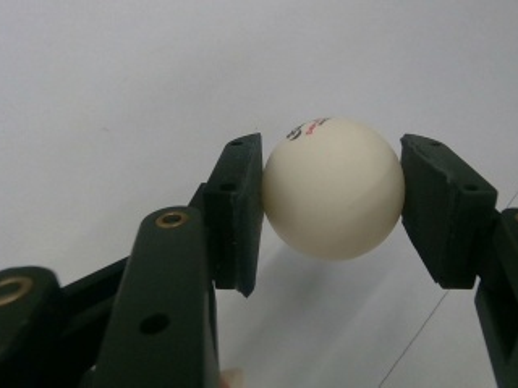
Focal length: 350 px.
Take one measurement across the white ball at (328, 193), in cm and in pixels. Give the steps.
Real size: about 4.1 cm
Edges: (283, 239), (383, 140)
Apparent size = sqrt((383 - 283)^2 + (239 - 140)^2) = 141 px
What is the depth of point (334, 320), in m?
0.139
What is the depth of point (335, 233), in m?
0.095
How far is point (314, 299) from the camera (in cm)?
14.1
